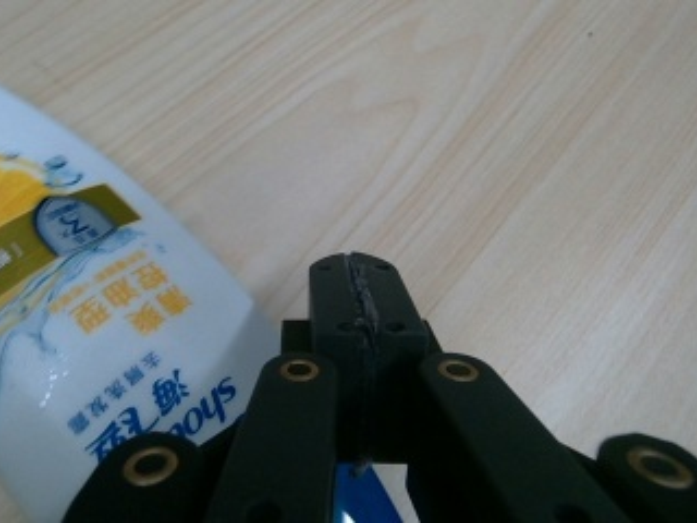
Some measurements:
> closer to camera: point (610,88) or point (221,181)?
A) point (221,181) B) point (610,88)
A
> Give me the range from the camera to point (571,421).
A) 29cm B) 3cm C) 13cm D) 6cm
C
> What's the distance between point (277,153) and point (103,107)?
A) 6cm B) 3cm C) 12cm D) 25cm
A
